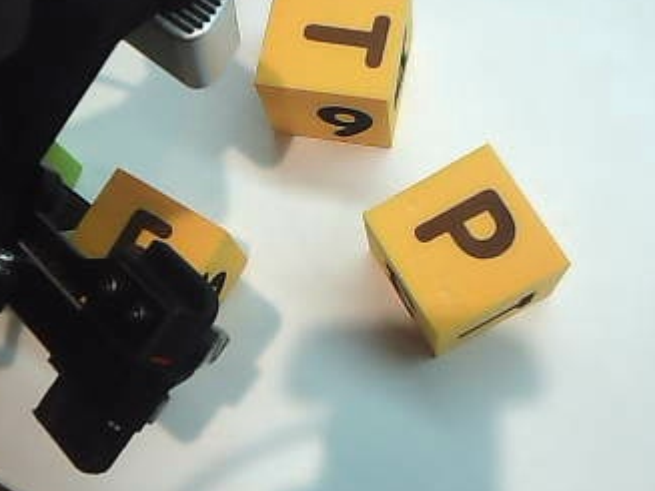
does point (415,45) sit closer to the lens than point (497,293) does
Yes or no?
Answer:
no
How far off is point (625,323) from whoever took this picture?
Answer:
35.1 cm
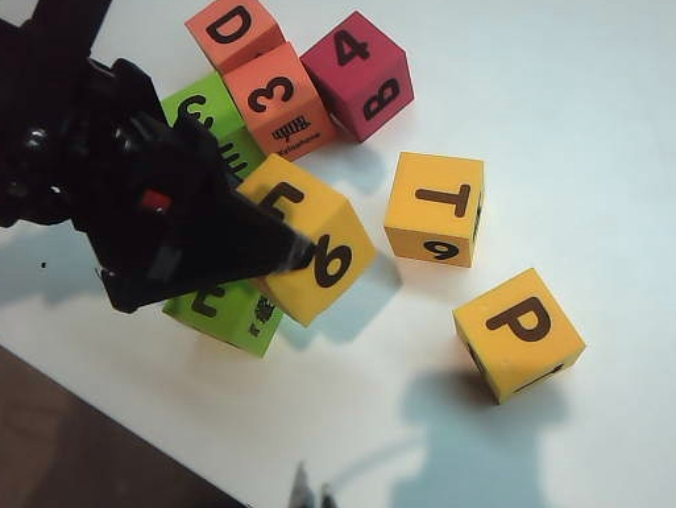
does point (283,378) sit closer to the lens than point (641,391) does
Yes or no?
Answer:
no
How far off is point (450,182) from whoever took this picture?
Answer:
34.7 cm
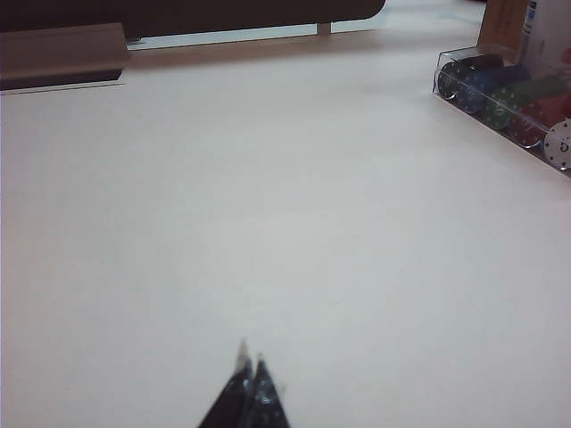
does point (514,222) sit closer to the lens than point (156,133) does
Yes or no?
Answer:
yes
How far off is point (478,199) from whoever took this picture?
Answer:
32.6 cm
